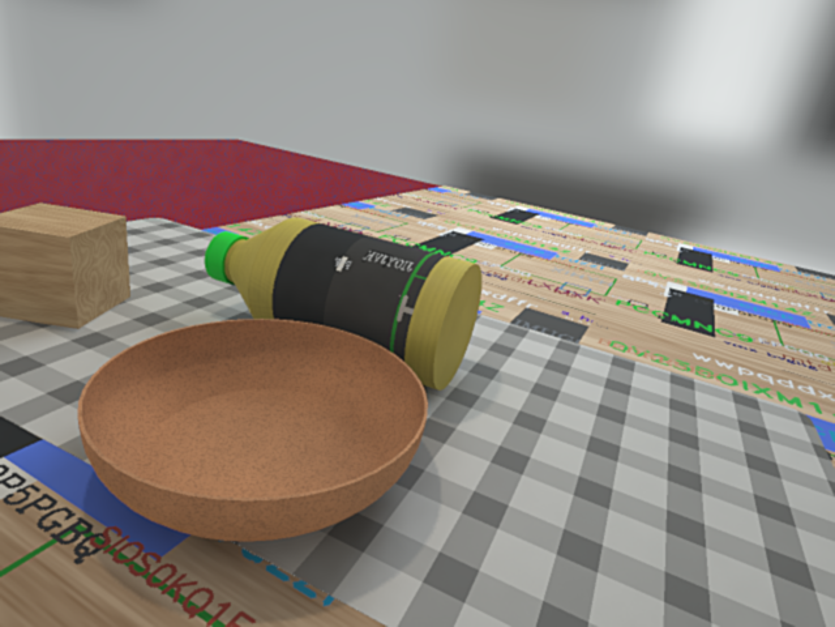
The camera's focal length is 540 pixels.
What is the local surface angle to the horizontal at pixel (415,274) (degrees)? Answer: approximately 34 deg
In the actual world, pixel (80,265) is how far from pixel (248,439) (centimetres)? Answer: approximately 14.4cm
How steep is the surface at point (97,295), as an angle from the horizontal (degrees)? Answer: approximately 90 deg
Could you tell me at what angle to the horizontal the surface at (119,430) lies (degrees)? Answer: approximately 48 deg
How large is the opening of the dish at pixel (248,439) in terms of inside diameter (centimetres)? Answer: approximately 11.9cm
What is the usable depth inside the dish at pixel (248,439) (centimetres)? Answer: approximately 2.9cm
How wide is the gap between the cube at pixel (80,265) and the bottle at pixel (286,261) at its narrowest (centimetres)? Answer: approximately 5.0cm
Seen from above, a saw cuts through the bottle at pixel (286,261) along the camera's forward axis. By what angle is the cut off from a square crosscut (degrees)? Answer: approximately 23 deg
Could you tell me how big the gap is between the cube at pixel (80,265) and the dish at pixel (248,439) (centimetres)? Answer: approximately 8.6cm
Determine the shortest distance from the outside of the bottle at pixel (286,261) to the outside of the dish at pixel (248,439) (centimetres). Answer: approximately 0.6cm
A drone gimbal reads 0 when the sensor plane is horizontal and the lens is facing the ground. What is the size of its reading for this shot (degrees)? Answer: approximately 68 deg
